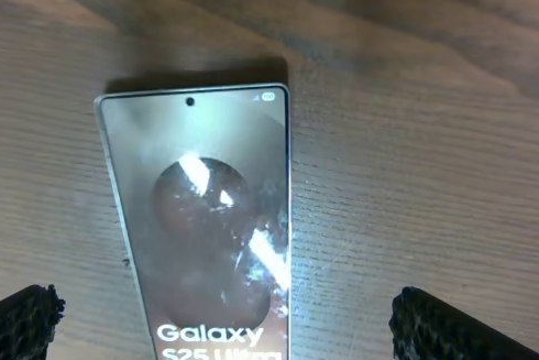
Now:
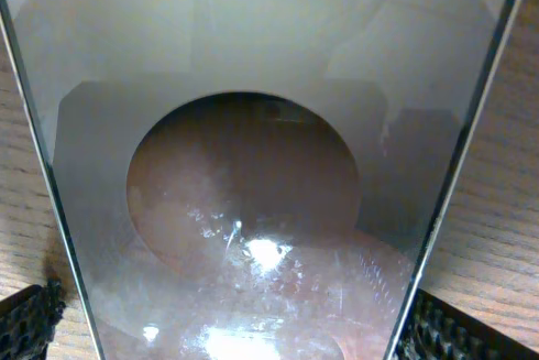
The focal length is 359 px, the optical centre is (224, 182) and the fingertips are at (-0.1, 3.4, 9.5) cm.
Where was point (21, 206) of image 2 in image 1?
[105, 212]
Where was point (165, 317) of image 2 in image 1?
[173, 266]
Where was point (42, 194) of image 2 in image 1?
[113, 206]
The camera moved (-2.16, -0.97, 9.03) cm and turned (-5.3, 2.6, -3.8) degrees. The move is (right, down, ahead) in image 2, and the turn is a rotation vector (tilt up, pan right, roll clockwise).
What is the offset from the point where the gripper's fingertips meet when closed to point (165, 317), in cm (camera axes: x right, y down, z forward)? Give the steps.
Same point in image 1: (173, 266)
Lens distortion: small
Corrected for the turn = (173, 266) rotated by (5.3, -2.6, 3.8) degrees = (153, 228)
Parallax in y = 228 − 317 = -89 px
Pixels from centre = 228 − 182 = 46 px
Depth = (focal length × move down − pixels from centre × move ahead) ÷ parallax = (359 × (-0.97) − 46 × 9.03) ÷ (-89) = (-348.23 − 415.38) ÷ (-89) = -763.61 ÷ (-89) = 8.6 cm
Right of the camera = (x − centre x) × depth ÷ focal length = (165 − 224) × 8.6 ÷ 359 = -1.4 cm
Down from the camera = (y − centre y) × depth ÷ focal length = (317 − 182) × 8.6 ÷ 359 = 3.2 cm
Offset = (right, down, depth) − fingertips = (-1.4, 3.2, 8.6) − (-0.1, 3.4, 9.5) = (-1.3, -0.2, -0.9) cm
Between the fingers? yes
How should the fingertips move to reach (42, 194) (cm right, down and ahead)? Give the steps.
Same point in image 1: (113, 206)
Lens distortion: small
Corrected for the turn = (113, 206) rotated by (5.3, -2.6, 3.8) degrees = (95, 165)
Parallax in x = 95 − 42 = 53 px
Pixels from centre = 95 − 224 = -129 px
Depth = (focal length × move right − pixels from centre × move ahead) ÷ parallax = (359 × (-2.16) − (-129) × 9.03) ÷ 53 = (-775.44 − (-1164.87)) ÷ 53 = 389.43 ÷ 53 = 7.3 cm
Right of the camera = (x − centre x) × depth ÷ focal length = (42 − 224) × 7.3 ÷ 359 = -3.7 cm
Down from the camera = (y − centre y) × depth ÷ focal length = (194 − 182) × 7.3 ÷ 359 = 0.2 cm
Offset = (right, down, depth) − fingertips = (-3.7, 0.2, 7.3) − (-0.1, 3.4, 9.5) = (-3.6, -3.2, -2.2) cm
Between the fingers? no
